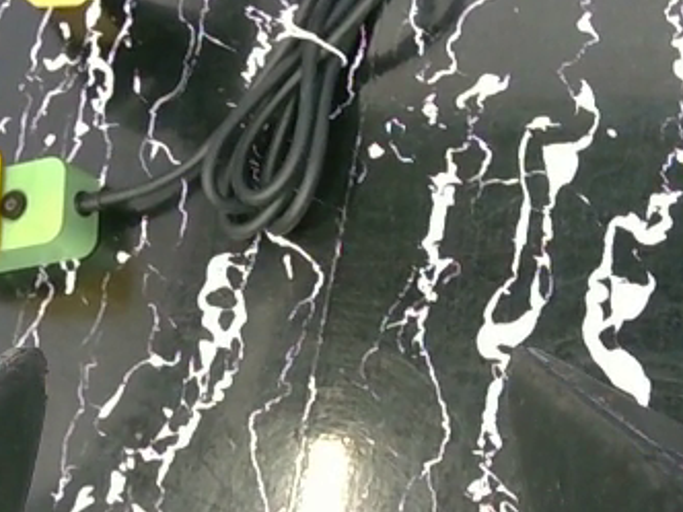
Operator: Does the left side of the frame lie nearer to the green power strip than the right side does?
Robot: yes
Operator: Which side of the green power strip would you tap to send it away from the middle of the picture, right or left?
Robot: right
